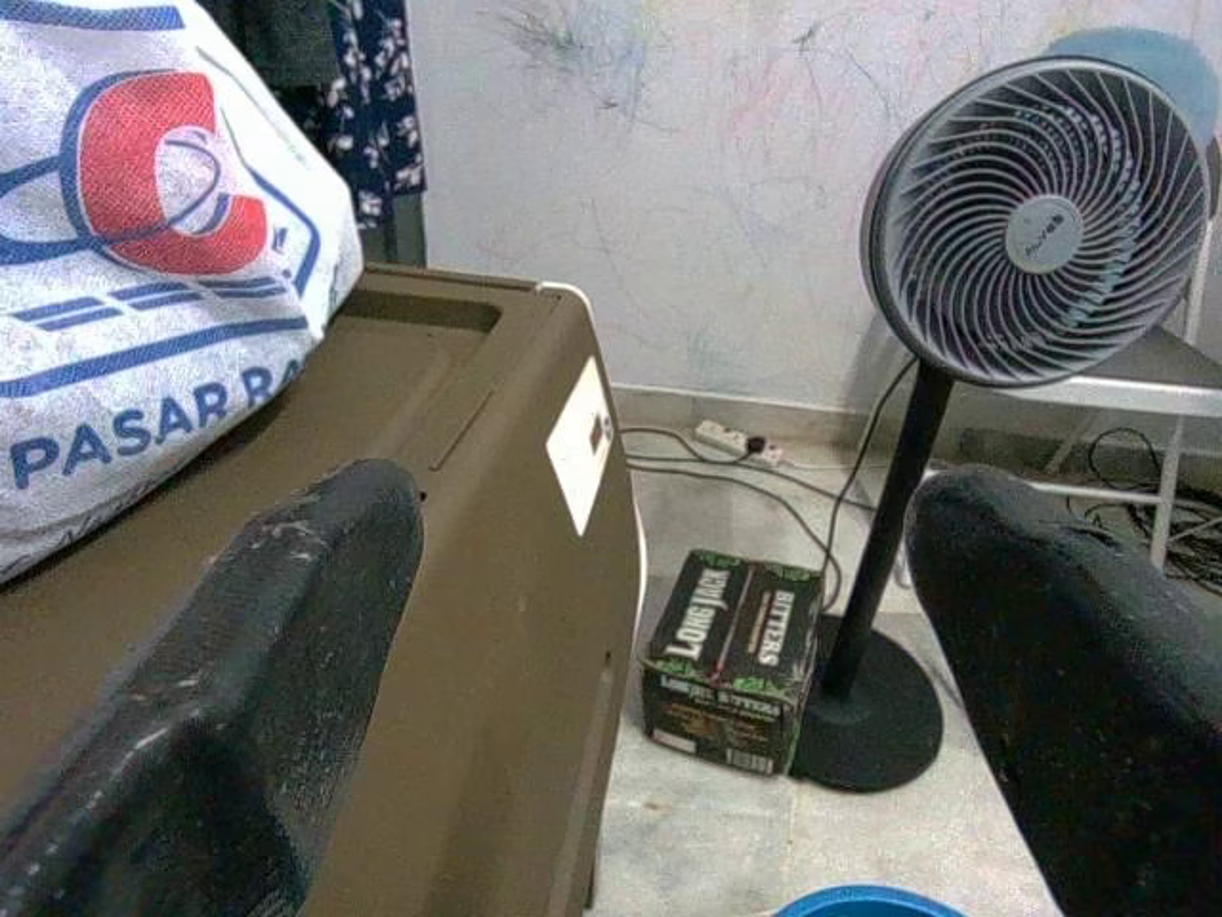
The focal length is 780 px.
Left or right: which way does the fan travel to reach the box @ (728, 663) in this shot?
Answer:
left
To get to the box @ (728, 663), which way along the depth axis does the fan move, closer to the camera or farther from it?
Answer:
farther
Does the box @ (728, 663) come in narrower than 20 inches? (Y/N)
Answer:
Y
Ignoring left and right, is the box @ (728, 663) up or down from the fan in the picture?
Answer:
down
